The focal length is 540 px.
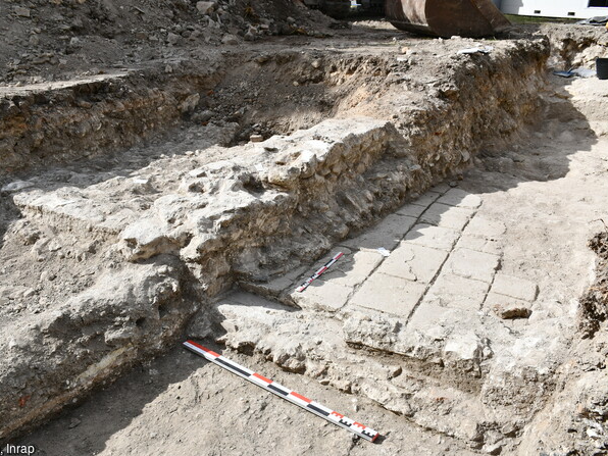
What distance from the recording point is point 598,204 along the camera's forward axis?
514cm

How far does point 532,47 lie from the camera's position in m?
7.93

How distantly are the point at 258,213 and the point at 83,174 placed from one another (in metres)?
2.14

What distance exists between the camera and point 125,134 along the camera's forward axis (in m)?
5.91

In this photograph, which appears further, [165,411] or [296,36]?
[296,36]

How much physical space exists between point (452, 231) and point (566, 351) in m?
1.98

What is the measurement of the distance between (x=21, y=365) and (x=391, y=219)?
318 cm

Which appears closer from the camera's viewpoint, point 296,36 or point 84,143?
point 84,143

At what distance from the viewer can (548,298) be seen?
3677 mm

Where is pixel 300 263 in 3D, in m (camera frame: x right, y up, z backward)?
(-0.03, -0.27, -4.06)

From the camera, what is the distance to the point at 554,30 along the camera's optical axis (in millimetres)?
9770

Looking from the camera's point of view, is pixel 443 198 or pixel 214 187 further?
pixel 443 198

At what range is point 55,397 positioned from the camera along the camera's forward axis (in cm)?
300

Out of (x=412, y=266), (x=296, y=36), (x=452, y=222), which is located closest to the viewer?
(x=412, y=266)

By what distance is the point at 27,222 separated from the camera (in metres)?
4.30

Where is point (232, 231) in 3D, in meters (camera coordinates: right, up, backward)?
(-0.50, -0.02, -3.76)

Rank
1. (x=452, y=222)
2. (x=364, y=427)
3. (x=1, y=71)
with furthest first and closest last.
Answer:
(x=1, y=71)
(x=452, y=222)
(x=364, y=427)

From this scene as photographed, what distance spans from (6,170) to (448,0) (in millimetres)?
6611

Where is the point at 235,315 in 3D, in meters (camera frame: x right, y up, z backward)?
(-0.46, -0.58, -3.56)

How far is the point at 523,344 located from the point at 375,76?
420 centimetres

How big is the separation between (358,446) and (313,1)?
1086 cm

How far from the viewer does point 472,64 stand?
21.2ft

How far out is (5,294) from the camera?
366cm
